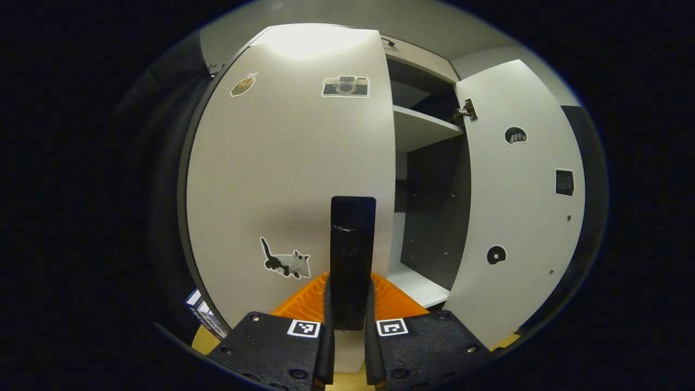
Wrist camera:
Between the spot at (396, 265) and the spot at (333, 74), the one closer to the camera is the spot at (333, 74).
Measured in 3D, the distance from the spot at (396, 265) to the spot at (326, 119) is 556 millimeters.
In the depth comparison of the spot at (475, 200) and the spot at (311, 224), the closer one is the spot at (311, 224).
From the viewpoint of this photo, the spot at (459, 296) is 266 millimeters away.
